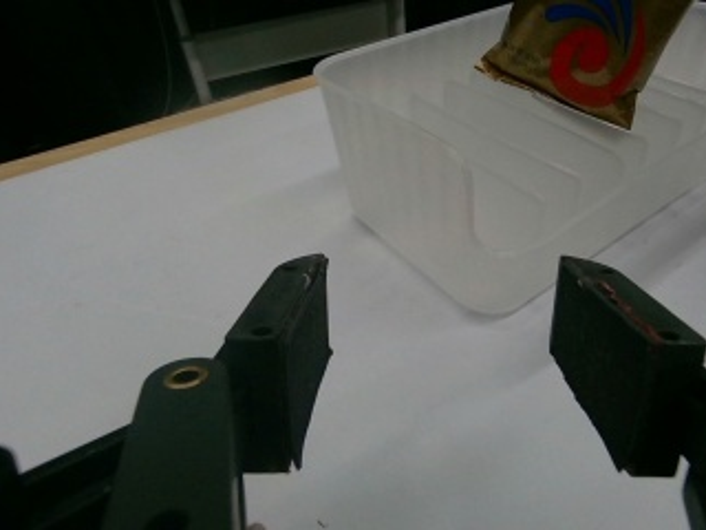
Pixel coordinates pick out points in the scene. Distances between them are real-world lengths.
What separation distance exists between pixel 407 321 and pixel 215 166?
20.9 cm

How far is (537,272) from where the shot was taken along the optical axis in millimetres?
217

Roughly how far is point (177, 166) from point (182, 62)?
4.670 feet

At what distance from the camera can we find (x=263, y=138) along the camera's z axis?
15.66 inches

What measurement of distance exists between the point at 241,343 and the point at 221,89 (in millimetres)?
1874

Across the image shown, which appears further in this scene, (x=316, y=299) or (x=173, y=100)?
(x=173, y=100)

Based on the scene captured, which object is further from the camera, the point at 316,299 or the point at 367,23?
the point at 367,23

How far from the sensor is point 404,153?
209 mm

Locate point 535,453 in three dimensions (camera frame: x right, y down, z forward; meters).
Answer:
(0.072, 0.075, 0.183)

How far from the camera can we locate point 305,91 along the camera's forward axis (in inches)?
18.11

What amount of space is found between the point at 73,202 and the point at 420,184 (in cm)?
26.5

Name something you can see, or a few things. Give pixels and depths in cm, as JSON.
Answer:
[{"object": "packet", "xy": [585, 51], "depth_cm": 23.4}, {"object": "container", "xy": [446, 188], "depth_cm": 19.4}]

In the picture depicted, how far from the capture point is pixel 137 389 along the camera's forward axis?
0.228 m

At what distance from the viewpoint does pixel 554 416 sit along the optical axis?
193 mm

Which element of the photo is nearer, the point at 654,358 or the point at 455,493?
the point at 654,358

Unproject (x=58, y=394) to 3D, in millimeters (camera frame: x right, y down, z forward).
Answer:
(-134, 59, 231)

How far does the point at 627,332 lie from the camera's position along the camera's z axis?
0.071 metres

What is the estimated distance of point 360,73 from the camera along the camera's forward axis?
0.262 m
